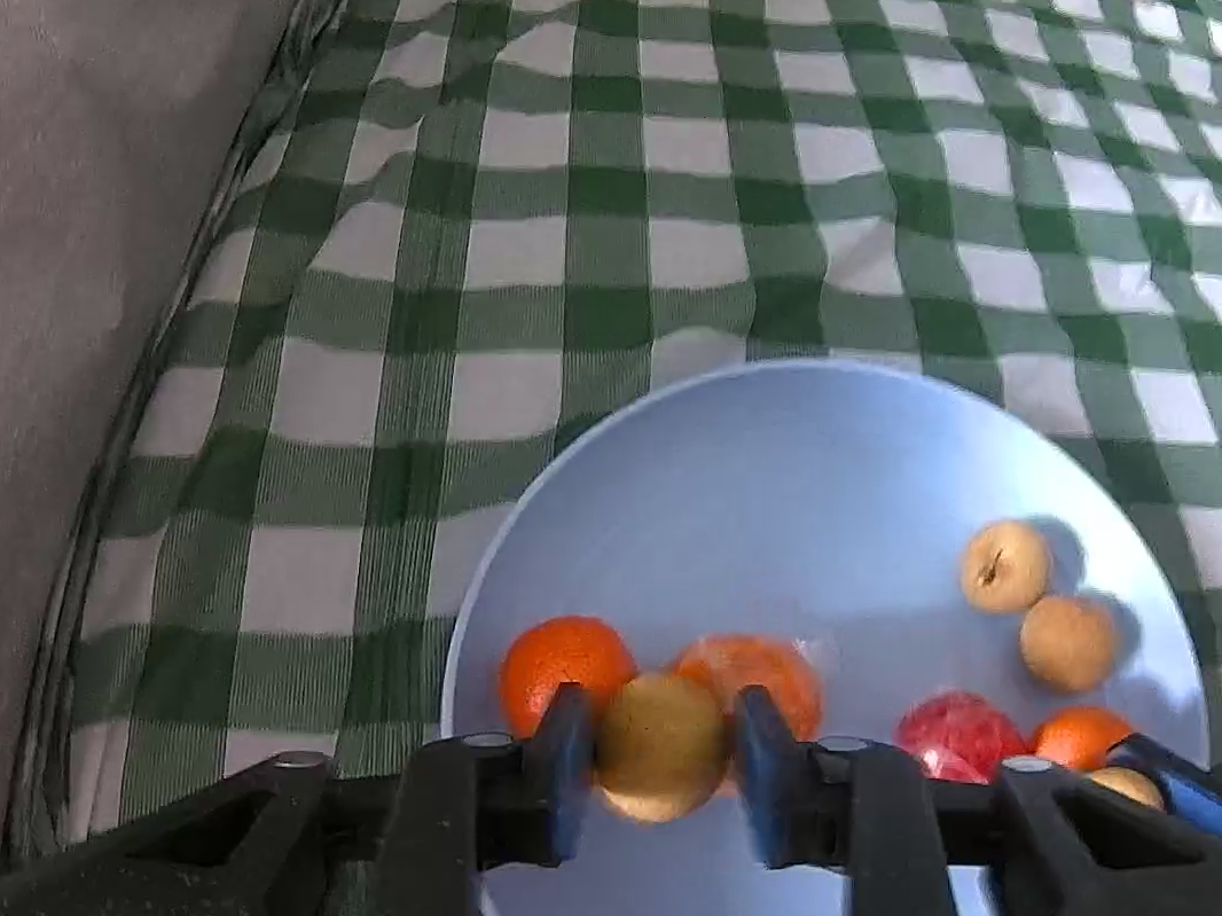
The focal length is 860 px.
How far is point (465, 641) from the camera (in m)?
0.18
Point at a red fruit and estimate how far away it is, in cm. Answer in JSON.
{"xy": [954, 734], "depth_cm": 18.5}
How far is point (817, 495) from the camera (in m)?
0.23
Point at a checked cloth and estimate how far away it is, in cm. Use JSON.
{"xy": [712, 51], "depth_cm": 33.7}
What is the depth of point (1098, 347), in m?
0.28
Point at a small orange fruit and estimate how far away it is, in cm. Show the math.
Pixel: (565, 651)
Edges: (499, 689), (629, 652)
Size in the image = √((629 - 499)² + (689 - 652)²) = 135 px
Real size ≈ 2.9 cm
Depth = focal length · real size / size in the image = 860 · 2.9 / 135 = 18.5 cm
